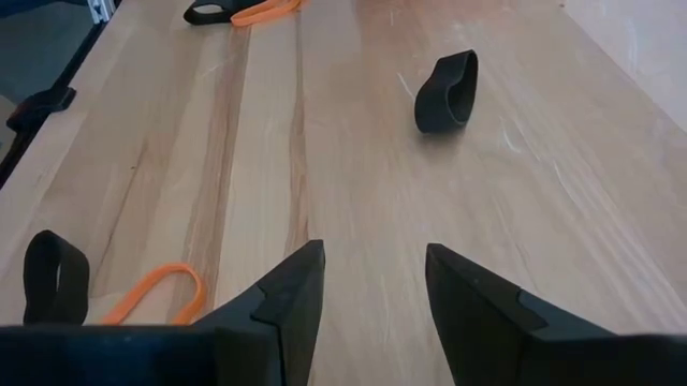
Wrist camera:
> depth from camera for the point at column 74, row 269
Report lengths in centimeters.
18.1 centimeters
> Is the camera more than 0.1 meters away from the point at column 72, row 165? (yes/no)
Yes
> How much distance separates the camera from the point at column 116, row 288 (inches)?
7.1 inches
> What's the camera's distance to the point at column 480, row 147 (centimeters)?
18.5 centimeters
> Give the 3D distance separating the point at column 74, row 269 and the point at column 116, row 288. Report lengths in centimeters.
2.5 centimeters
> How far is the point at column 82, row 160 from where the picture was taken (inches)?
9.9 inches
